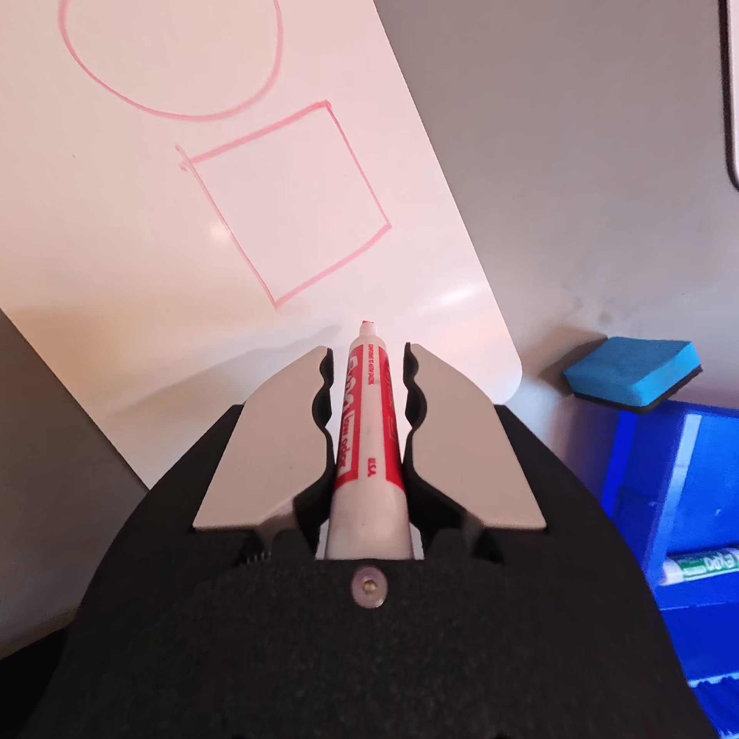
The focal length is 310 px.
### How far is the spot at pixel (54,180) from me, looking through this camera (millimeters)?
About 142 millimeters

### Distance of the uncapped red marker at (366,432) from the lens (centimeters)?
About 8.2 centimeters

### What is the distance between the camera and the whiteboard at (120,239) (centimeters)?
About 15.1 centimeters

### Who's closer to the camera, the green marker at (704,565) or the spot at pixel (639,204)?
The spot at pixel (639,204)

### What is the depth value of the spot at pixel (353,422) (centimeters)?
About 8.6 centimeters

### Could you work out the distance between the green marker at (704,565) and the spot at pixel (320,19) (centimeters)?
About 45.9 centimeters

